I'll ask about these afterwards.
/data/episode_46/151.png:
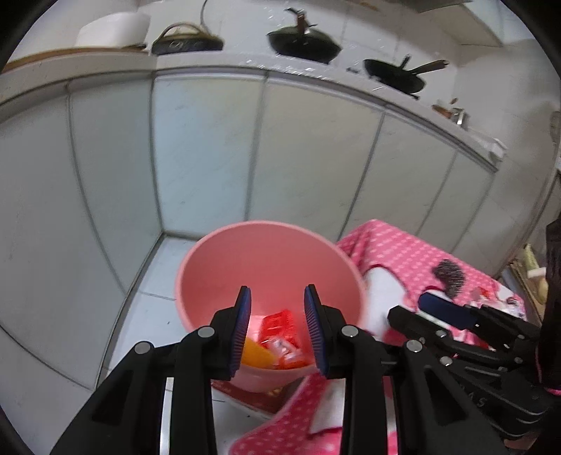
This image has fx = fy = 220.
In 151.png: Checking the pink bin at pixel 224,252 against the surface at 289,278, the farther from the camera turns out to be the surface at 289,278.
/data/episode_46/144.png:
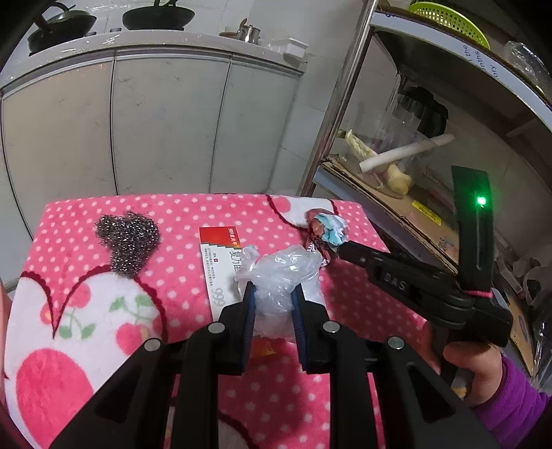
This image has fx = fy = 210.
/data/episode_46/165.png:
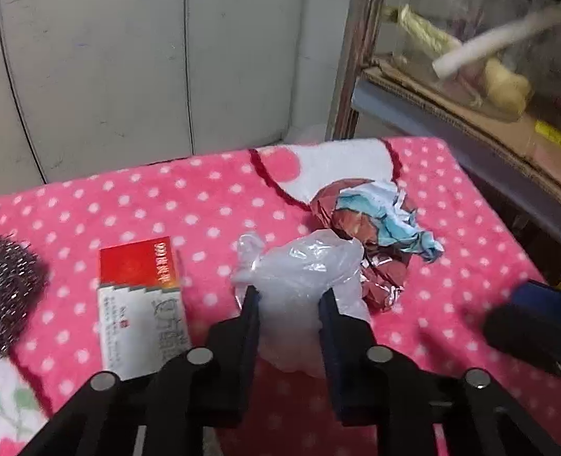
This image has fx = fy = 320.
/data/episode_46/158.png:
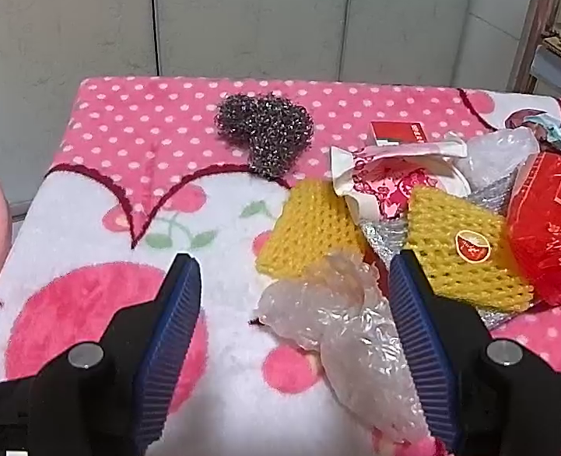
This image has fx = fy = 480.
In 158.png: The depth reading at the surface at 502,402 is 7.2 cm.
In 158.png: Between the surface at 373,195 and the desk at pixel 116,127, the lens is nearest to the surface at 373,195.
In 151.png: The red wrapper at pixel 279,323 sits 38.9 cm from the camera.
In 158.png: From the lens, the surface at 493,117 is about 39.1 cm away.
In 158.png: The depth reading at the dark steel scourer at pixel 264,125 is 32.0 cm.
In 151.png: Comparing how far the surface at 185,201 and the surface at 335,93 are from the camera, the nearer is the surface at 335,93.
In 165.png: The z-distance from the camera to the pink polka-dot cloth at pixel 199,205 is 19.8 cm.
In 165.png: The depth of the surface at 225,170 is 21.3 cm.
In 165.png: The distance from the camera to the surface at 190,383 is 6.9 cm.
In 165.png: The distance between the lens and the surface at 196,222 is 19.2 cm.
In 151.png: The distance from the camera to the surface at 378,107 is 55.7 cm.
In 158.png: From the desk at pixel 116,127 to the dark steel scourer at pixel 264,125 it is 12.4 cm.
